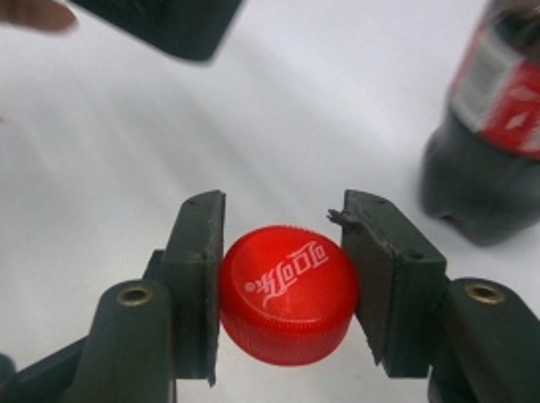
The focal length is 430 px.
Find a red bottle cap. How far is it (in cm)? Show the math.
Pixel: (285, 293)
Endpoints: (288, 226), (288, 366)
Size in the image = 366 − 226 = 140 px
Real size ≈ 2.9 cm
Depth = focal length × real size / size in the image = 430 × 2.9 / 140 = 8.9 cm
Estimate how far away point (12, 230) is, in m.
0.218
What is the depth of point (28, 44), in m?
0.316
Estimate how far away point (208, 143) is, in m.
0.248
